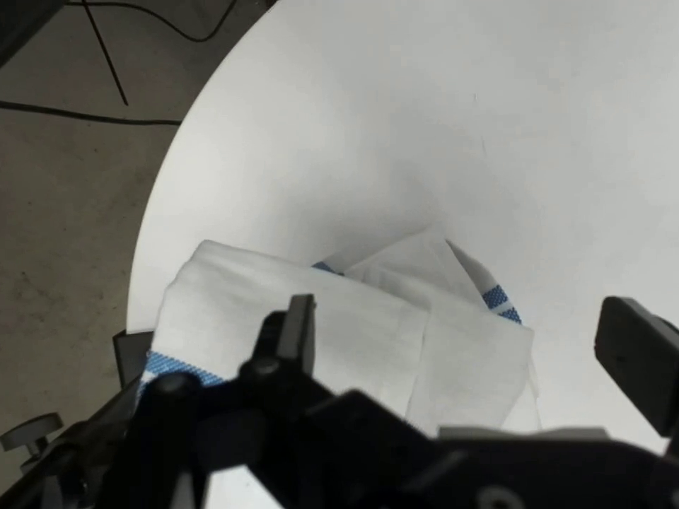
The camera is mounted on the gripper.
distance camera the point at 558,408
No need to be exact.
Answer:
Around 21 in
Check whether the point at 565,461 lies at a greater depth than the point at 290,348. Reply YES or NO.
Answer:
NO
I want to know how far the point at 289,93 is from the camera. No need to be exact.
Answer:
Around 20 in
Need depth of the point at 117,307 from the camera. No need to be exact.
Answer:
Around 50 in
In this picture, how far from the camera is the point at 40,425? No need to be exact.
Answer:
Around 13 in
the depth at the point at 33,25? No need to be exact.
Answer:
Around 15 in
Judging from the image, how far is the point at 33,25 from the point at 40,425? No need to be exact.
Answer:
Around 11 in
